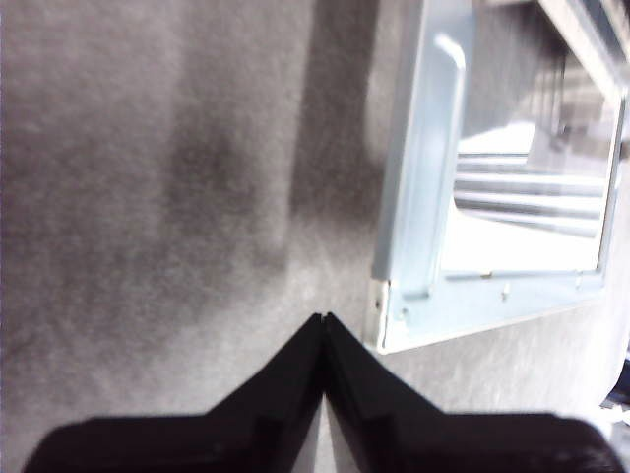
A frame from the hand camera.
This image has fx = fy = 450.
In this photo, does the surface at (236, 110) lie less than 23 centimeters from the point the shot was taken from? Yes
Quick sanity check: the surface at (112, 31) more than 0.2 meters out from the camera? No
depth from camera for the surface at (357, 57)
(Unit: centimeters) Roughly 16.6 centimeters.
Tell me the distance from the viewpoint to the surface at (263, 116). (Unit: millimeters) Depth: 138 millimeters.
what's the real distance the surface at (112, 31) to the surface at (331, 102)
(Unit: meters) My estimate is 0.076 meters.
